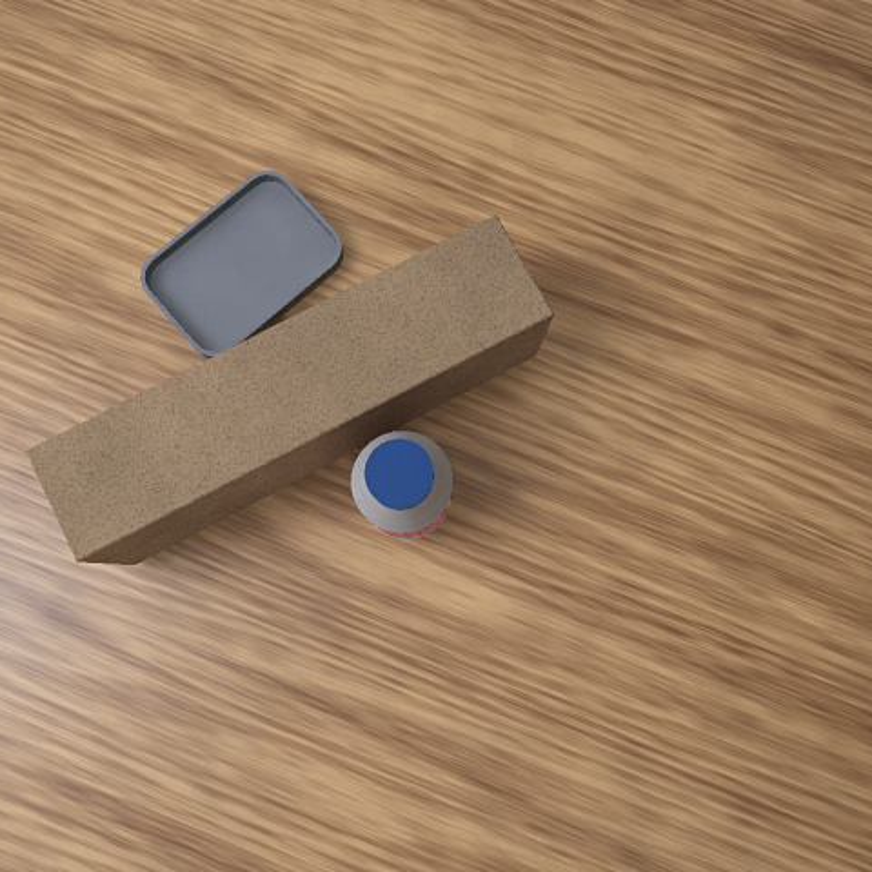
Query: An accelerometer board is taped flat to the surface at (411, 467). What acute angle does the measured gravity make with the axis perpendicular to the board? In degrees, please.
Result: Around 0 deg
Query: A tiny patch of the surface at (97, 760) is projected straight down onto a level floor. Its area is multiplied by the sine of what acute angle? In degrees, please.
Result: Around 90 deg
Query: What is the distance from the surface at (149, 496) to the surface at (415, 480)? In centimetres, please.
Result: Around 12 centimeters
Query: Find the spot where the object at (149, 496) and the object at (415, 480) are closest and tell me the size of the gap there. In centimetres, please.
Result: Around 1 centimeter
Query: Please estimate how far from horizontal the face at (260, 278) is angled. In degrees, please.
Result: Around 0 deg
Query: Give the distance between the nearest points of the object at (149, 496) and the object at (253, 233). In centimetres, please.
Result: Around 2 centimeters
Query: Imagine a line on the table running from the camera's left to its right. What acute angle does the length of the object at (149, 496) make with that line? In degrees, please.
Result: Around 28 deg
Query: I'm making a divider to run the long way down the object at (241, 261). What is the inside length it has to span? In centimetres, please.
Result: Around 10 centimeters
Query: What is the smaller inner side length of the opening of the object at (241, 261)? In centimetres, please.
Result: Around 7 centimeters
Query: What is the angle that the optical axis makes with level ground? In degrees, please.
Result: Around 80 deg
